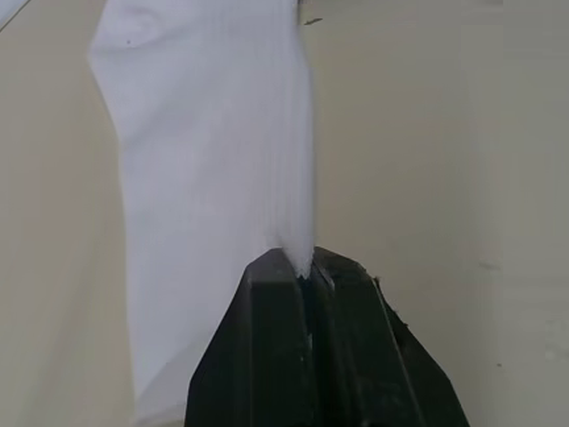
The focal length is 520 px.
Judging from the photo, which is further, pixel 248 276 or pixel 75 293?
pixel 75 293

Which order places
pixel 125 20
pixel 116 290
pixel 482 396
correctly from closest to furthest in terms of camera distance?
1. pixel 482 396
2. pixel 116 290
3. pixel 125 20

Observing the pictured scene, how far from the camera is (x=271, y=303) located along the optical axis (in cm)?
7.2

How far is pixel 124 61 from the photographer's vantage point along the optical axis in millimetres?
203

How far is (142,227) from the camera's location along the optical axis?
0.520ft

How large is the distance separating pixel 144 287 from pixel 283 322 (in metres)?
0.090

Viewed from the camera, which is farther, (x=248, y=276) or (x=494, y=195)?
(x=494, y=195)

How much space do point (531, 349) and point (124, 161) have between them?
0.134 metres

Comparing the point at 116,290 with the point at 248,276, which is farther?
the point at 116,290

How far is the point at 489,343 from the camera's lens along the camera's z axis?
0.123 metres

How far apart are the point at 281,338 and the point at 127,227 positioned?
0.368 ft

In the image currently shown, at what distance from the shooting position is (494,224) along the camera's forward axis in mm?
137

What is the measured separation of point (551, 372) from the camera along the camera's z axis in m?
0.117

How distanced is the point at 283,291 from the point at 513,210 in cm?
8.8

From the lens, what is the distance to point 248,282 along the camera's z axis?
0.076m

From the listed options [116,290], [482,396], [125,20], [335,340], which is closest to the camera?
[335,340]

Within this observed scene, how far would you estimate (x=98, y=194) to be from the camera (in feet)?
0.606

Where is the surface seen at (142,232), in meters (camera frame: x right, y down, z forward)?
(-0.043, 0.006, 0.158)

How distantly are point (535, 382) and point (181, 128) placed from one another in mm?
123

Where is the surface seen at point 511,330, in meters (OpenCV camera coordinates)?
(0.052, 0.027, 0.123)

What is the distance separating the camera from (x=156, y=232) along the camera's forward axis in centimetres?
15.3

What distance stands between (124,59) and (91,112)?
1.09 inches

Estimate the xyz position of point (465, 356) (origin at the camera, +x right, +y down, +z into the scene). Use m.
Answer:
(0.041, 0.033, 0.122)
